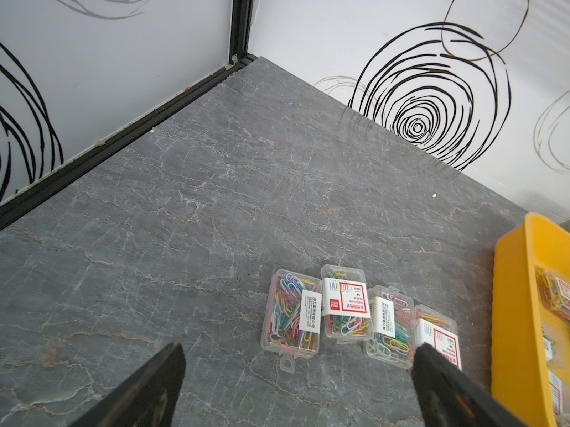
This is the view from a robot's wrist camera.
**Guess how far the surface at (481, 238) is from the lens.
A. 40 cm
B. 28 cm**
A

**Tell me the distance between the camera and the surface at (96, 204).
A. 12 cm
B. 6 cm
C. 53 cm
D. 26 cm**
D

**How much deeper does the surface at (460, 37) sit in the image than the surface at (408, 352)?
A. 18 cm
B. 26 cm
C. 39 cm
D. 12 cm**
A

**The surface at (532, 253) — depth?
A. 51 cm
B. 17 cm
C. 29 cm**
C

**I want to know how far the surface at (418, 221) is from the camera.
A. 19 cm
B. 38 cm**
B

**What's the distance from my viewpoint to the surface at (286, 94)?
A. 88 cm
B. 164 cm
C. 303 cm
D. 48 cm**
D

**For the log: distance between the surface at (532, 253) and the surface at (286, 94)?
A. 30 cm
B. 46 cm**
B

